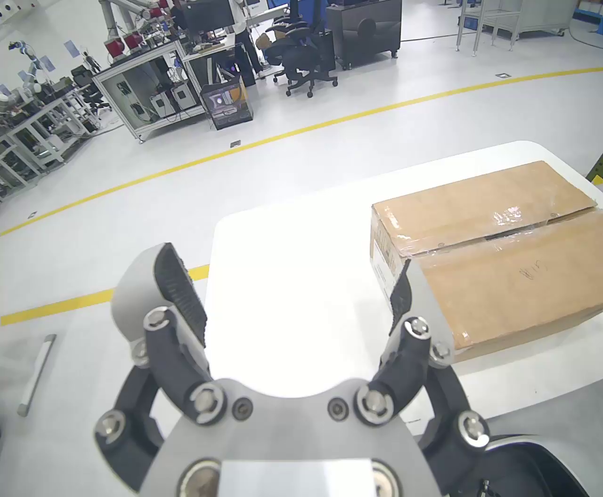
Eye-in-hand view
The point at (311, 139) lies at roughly 1.92m from the camera.
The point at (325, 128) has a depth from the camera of 1.99m.
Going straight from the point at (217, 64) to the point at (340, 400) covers 3.21m.
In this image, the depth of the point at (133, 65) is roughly 2.29m.
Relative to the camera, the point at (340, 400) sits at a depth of 0.06m.
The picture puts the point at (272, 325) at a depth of 0.40m.
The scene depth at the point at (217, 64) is 2.36m.
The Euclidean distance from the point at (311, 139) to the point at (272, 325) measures 1.89m.
